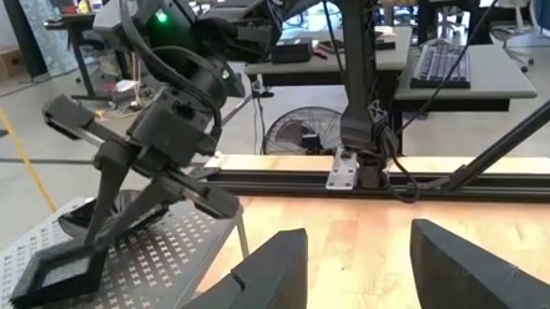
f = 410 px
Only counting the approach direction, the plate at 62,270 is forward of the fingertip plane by 19.6 cm.
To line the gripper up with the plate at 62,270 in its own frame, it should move 23.1 cm left and 15.0 cm down.
